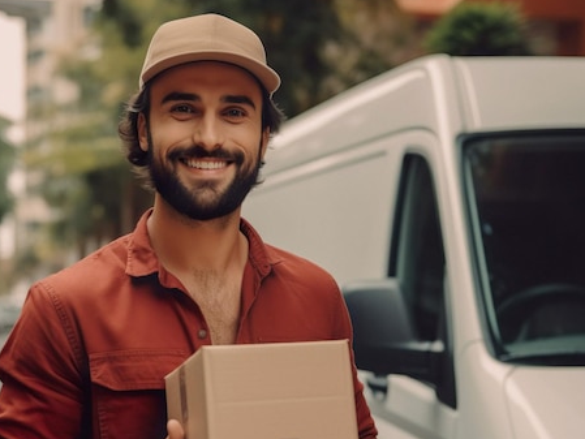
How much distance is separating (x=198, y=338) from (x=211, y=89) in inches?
19.0

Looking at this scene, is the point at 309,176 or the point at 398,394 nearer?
the point at 398,394

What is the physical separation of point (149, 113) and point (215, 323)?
0.44m

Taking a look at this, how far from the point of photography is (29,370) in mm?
2351

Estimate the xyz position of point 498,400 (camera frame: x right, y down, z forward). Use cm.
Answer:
(53, 46, 320)

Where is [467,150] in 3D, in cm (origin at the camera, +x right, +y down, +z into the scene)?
(56, -22, 403)

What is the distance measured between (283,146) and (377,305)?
122 inches

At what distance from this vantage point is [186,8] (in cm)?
1682

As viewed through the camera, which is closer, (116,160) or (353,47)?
(353,47)

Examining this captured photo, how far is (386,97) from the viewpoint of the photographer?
472 centimetres

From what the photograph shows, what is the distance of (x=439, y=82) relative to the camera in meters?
4.16

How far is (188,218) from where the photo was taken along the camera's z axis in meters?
2.53

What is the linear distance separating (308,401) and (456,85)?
212 cm

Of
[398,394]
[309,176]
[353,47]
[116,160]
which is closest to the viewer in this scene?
[398,394]

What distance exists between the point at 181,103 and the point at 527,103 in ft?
6.41

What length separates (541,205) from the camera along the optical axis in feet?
13.8

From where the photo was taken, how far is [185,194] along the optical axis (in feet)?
8.10

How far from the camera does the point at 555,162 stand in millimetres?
4214

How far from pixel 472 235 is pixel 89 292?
5.60 feet

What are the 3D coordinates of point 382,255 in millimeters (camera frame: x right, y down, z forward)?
(324, 132, 4538)

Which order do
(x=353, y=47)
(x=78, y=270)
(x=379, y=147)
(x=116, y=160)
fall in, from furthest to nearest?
(x=116, y=160), (x=353, y=47), (x=379, y=147), (x=78, y=270)

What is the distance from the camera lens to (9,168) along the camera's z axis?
1247 inches
